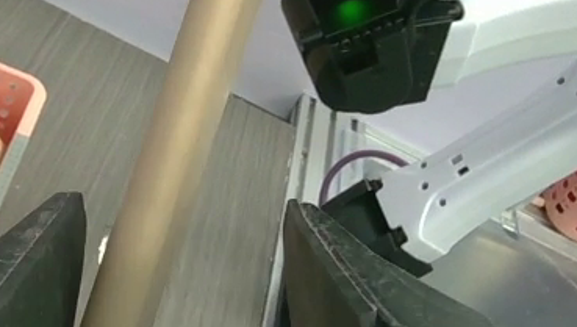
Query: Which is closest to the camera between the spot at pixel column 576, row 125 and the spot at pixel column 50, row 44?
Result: The closer one is the spot at pixel column 576, row 125.
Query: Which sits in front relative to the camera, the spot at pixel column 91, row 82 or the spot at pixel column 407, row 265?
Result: the spot at pixel column 407, row 265
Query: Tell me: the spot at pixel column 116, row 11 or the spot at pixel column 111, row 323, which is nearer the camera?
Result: The spot at pixel column 111, row 323 is in front.
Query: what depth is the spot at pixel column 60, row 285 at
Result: Around 115 millimeters.
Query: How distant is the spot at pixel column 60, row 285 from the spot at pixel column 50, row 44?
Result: 637 millimeters or so.
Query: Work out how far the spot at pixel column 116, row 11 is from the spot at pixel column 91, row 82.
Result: Around 156 millimeters.
